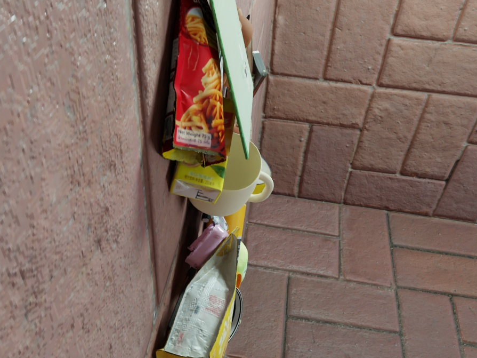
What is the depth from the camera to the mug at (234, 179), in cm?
67.3
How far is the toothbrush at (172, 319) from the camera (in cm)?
77.6
